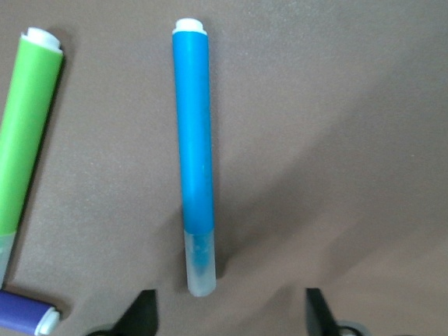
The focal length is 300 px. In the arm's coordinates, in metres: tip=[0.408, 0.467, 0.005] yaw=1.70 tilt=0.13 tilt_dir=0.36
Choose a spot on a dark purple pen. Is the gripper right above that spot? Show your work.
Dark purple pen: pixel (27, 313)
Going straight down, the gripper lands at: (231, 289)
Error right in the picture ≈ -0.106 m
Error up in the picture ≈ -0.001 m
Picture right, in the arm's axes = (cos(yaw), sin(yaw)) = (cos(1.70), sin(1.70)) = (-0.129, 0.992)
Picture up, in the arm's axes = (-sin(yaw), cos(yaw)) = (-0.992, -0.129)
Move = error right · picture right + error up · picture up = -0.106 · (-0.129, 0.992) + (-0.001) · (-0.992, -0.129) = (0.015, -0.105) m
Target = tip + move = (0.408, 0.467) + (0.015, -0.105) = (0.423, 0.362) m
Distance to move = √(0.015² + (-0.105)²) = 0.106 m
Lined up (within 0.02 m)? 0.106 ≥ 0.02, so no
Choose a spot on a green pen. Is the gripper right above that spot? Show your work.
Green pen: pixel (27, 140)
Going straight down, the gripper lands at: (231, 289)
Error right in the picture ≈ -0.091 m
Error up in the picture ≈ 0.086 m
Picture right, in the arm's axes = (cos(yaw), sin(yaw)) = (cos(1.70), sin(1.70)) = (-0.129, 0.992)
Picture up, in the arm's axes = (-sin(yaw), cos(yaw)) = (-0.992, -0.129)
Move = error right · picture right + error up · picture up = -0.091 · (-0.129, 0.992) + 0.086 · (-0.992, -0.129) = (-0.074, -0.101) m
Target = tip + move = (0.408, 0.467) + (-0.074, -0.101) = (0.334, 0.366) m
Distance to move = √((-0.074)² + (-0.101)²) = 0.125 m
Lined up (within 0.02 m)? 0.125 ≥ 0.02, so no
